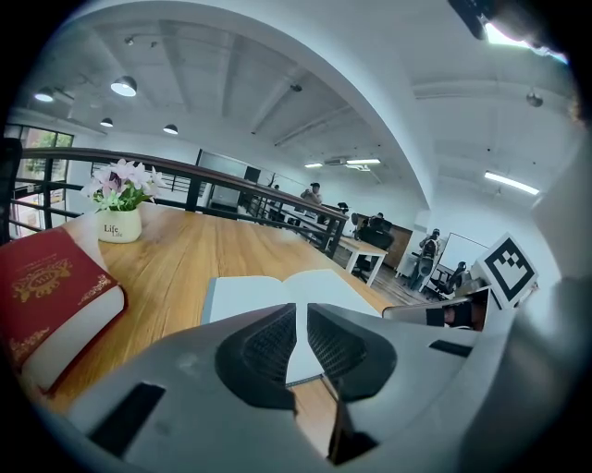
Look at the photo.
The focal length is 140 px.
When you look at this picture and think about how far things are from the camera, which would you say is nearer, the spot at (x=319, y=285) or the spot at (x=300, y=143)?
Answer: The spot at (x=319, y=285).
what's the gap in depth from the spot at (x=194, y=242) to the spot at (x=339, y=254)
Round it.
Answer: 3.4 metres.
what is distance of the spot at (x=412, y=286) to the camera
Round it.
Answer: 2.8 metres.
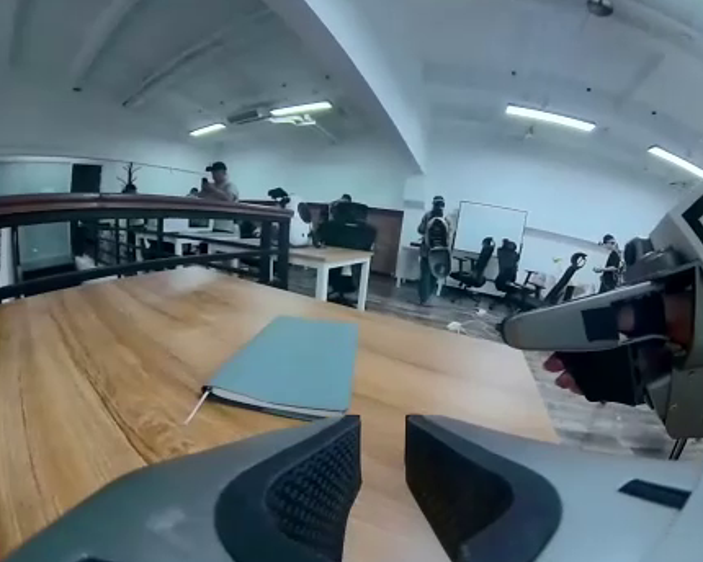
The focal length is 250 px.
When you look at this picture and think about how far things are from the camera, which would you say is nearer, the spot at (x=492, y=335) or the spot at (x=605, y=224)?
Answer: The spot at (x=492, y=335).
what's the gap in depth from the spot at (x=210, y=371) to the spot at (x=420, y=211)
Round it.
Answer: 4.1 metres.
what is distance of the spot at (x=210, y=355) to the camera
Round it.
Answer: 0.3 metres.
